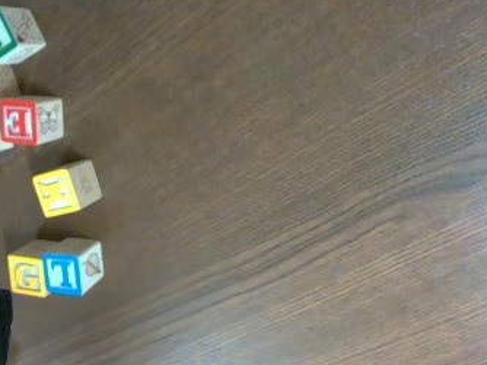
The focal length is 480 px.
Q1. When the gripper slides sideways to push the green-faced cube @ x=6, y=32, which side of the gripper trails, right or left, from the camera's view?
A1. Right.

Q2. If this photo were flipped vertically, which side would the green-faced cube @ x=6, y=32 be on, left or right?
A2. Left.

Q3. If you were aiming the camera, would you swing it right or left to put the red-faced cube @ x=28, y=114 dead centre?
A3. Left.

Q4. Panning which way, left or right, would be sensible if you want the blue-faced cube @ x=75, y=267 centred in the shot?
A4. Left.

